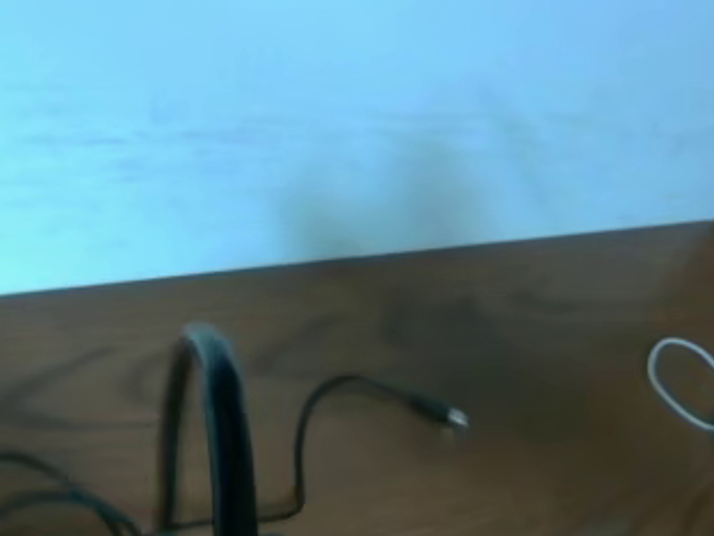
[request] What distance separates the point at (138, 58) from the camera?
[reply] 45.6 centimeters.
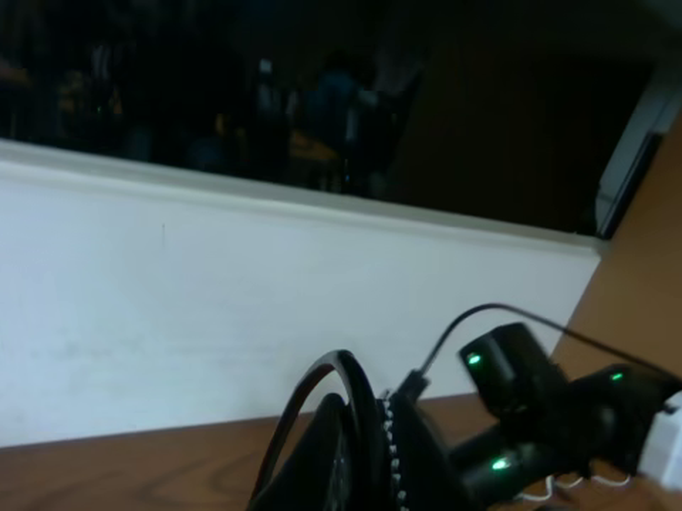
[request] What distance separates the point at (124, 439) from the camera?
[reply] 65.3 centimeters.
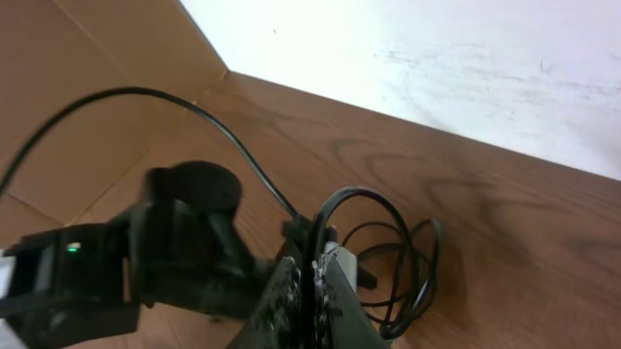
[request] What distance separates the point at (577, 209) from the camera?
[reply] 44.2 centimeters.
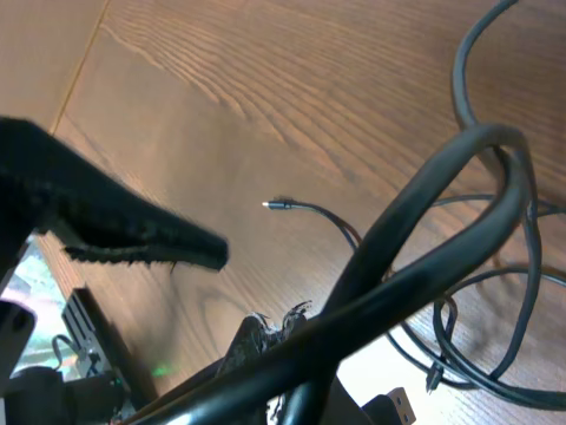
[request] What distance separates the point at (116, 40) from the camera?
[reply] 71.4 centimeters.
